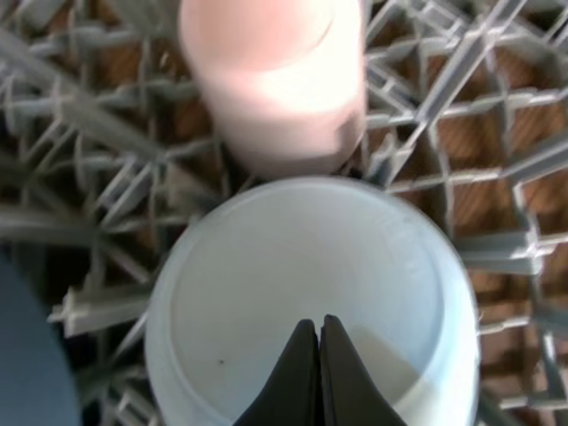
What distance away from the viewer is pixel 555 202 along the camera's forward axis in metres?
0.198

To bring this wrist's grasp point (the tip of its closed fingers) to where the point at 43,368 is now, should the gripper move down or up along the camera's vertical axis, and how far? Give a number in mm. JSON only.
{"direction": "down", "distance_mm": 19}

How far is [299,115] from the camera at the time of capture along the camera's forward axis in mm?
130

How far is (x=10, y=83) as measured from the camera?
0.741 ft

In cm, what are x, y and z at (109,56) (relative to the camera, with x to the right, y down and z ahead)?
(-10.4, -9.4, 23.7)

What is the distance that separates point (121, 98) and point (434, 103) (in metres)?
0.168

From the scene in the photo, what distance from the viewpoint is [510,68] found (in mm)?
209

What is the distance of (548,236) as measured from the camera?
0.192 meters

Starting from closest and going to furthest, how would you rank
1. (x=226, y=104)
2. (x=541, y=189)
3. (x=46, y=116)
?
1. (x=226, y=104)
2. (x=541, y=189)
3. (x=46, y=116)

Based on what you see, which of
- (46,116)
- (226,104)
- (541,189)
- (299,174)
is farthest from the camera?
(46,116)

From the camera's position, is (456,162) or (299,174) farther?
(456,162)

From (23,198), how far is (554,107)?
299mm

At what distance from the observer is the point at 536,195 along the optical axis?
0.199m

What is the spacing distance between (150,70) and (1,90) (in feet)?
0.288

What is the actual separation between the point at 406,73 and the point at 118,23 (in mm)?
170

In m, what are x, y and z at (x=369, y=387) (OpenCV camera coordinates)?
(0.014, 0.028, 0.061)

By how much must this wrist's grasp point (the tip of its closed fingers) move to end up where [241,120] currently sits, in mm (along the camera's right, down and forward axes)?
(-21, -67, 40)

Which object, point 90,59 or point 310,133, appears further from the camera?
point 90,59

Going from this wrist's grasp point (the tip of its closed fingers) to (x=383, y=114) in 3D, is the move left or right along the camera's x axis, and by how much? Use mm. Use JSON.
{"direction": "right", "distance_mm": 47}

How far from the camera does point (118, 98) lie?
8.62 inches

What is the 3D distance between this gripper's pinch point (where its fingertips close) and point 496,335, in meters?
0.149

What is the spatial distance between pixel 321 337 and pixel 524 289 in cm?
16.7

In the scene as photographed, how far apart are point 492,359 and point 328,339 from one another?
6.35 inches

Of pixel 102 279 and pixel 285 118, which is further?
pixel 102 279

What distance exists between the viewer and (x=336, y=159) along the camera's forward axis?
6.79 inches

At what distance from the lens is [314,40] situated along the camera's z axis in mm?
113

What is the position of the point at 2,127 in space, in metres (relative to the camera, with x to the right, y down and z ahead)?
(-0.160, -0.049, 0.230)
